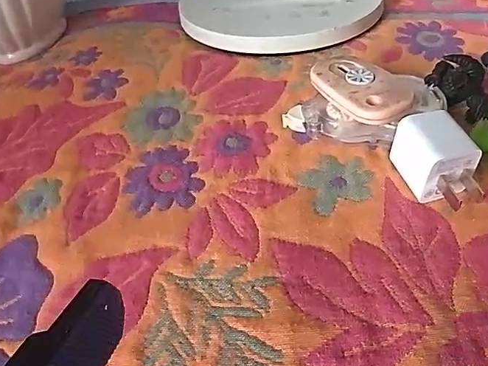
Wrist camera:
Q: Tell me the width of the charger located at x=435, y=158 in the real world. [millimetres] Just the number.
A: 33
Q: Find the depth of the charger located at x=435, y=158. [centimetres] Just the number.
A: 17.4
